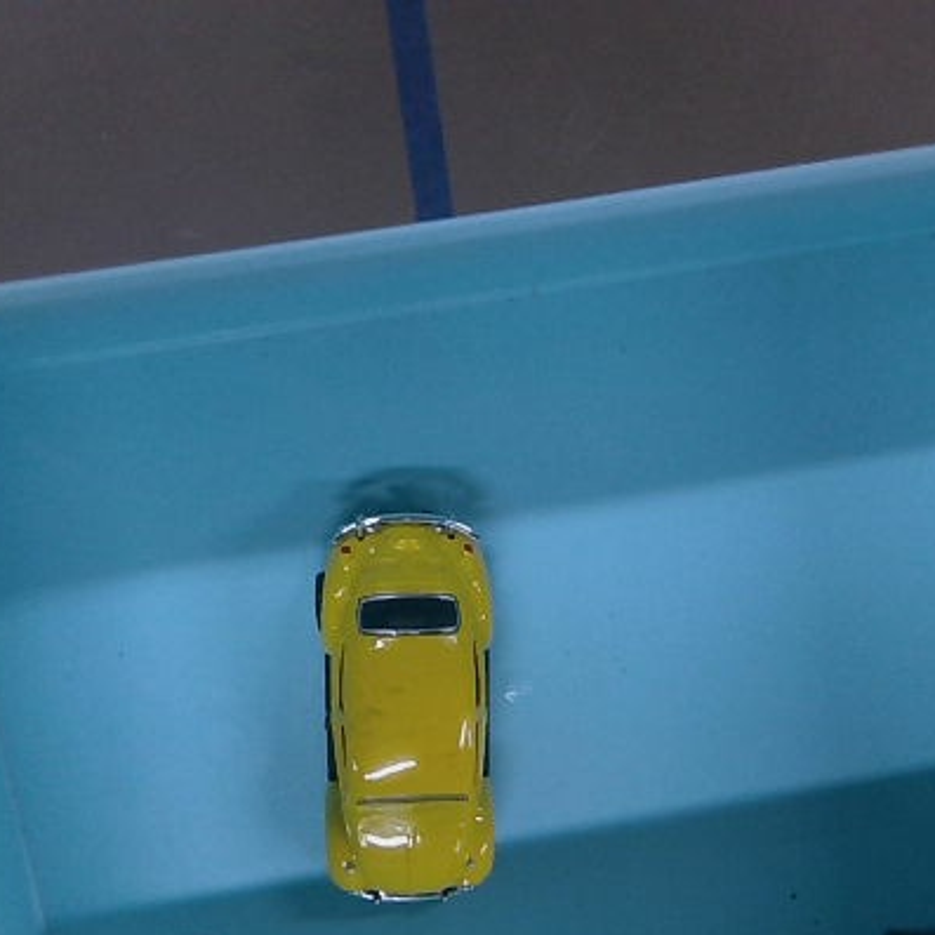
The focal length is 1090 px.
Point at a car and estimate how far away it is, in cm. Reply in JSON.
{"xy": [401, 589], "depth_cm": 28.0}
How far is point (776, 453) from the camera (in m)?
0.309
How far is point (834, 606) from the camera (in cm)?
31.9
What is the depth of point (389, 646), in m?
0.277
